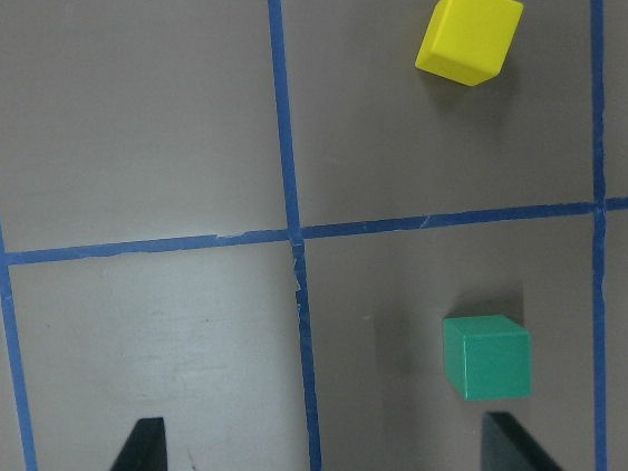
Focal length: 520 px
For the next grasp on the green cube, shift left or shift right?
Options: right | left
right
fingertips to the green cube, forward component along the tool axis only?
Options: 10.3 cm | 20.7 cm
20.7 cm
